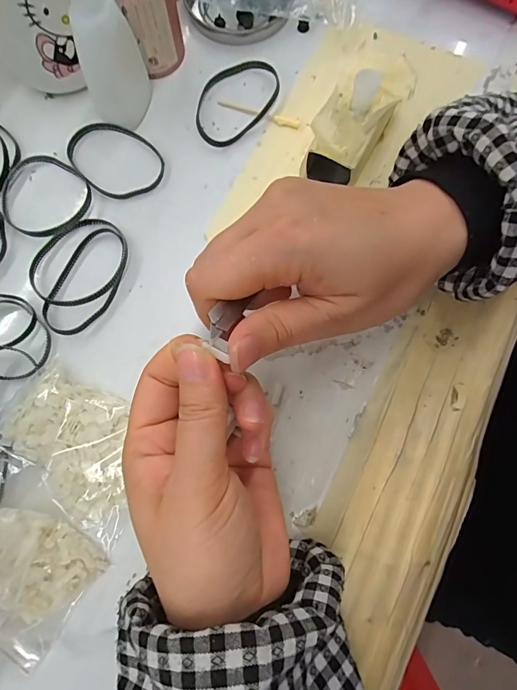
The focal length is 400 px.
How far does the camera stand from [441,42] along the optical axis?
30.5 cm

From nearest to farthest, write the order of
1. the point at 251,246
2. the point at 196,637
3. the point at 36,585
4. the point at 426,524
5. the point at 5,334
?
the point at 196,637
the point at 251,246
the point at 36,585
the point at 426,524
the point at 5,334

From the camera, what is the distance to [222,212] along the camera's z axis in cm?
26.8

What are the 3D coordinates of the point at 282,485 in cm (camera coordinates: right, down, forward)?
(1.4, 8.1, 21.8)

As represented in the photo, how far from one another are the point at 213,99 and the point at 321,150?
0.104 meters

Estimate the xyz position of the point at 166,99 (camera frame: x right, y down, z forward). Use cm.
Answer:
(-6.5, -17.0, 29.4)

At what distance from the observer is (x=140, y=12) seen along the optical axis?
259 mm

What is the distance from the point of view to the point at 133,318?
249mm

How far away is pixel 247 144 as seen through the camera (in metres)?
0.282

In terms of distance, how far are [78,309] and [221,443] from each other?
0.146m

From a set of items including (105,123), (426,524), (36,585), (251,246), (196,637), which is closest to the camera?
(196,637)

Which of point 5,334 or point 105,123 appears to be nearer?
point 5,334

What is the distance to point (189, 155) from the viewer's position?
27.9 centimetres

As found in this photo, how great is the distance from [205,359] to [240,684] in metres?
0.110

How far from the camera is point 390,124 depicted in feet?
0.931

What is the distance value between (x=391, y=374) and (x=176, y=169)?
193 mm

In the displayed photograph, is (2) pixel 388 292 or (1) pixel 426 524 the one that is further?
(1) pixel 426 524

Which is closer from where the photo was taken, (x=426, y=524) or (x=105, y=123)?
(x=426, y=524)

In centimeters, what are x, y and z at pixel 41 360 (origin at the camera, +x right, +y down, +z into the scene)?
(-13.2, 1.1, 23.7)

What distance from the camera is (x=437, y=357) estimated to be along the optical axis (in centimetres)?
23.9

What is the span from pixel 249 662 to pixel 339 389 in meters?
0.147

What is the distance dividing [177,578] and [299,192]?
0.159m

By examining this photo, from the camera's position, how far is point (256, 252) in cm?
16.0
